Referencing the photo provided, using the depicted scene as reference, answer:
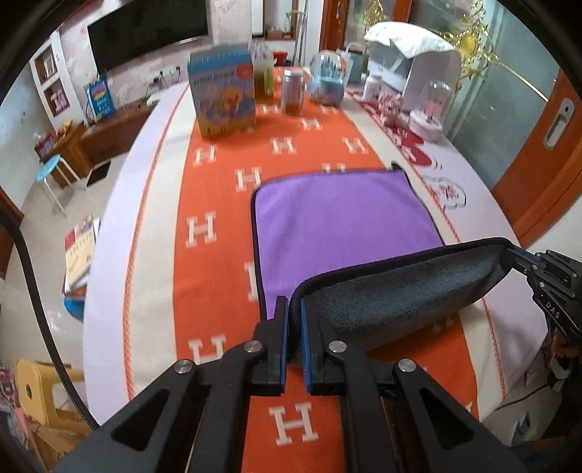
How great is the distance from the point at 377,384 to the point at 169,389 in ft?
0.223

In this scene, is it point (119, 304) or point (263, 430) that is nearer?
point (263, 430)

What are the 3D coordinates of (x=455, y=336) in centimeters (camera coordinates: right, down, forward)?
(23.0, 12.5, 23.0)

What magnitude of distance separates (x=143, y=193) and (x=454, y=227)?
56.4cm

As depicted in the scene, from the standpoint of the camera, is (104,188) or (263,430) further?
(104,188)

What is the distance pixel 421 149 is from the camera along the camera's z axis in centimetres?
44.3

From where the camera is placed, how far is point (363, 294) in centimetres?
13.4

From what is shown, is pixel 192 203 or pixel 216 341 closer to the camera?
pixel 216 341

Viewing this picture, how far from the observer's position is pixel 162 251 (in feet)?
0.916

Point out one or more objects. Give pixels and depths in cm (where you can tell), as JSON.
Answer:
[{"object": "clear dome", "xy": [432, 106]}, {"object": "white appliance", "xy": [418, 69]}, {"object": "snow globe", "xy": [326, 78], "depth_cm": 45.3}, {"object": "blue picture box", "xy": [223, 92], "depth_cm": 33.8}, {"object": "glass jar", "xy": [293, 92]}, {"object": "long table", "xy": [116, 233], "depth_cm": 29.1}]

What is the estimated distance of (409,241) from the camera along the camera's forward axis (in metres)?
0.297

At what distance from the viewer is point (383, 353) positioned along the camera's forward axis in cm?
22.3

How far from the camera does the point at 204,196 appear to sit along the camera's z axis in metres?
0.330

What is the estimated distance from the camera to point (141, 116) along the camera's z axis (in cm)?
131.1

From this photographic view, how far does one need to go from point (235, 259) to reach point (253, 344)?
0.211 m

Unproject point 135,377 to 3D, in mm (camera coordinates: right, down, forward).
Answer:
(-190, 161, 191)

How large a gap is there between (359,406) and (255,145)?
0.434 m

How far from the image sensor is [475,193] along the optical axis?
1.268 ft
